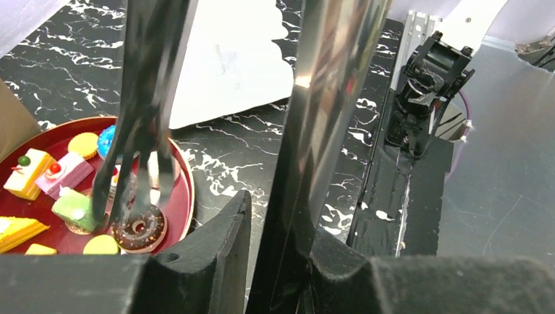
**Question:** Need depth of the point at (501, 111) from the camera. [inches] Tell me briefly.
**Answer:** I'd estimate 23.7 inches.

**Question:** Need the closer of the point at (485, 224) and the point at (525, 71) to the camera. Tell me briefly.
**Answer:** That would be the point at (485, 224).

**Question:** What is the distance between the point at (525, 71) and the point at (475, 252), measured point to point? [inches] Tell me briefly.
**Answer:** It comes to 17.6 inches.

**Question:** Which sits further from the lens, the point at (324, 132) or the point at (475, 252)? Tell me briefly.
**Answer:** Looks like the point at (475, 252).

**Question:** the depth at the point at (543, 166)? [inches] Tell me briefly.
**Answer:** I'd say 21.4 inches.

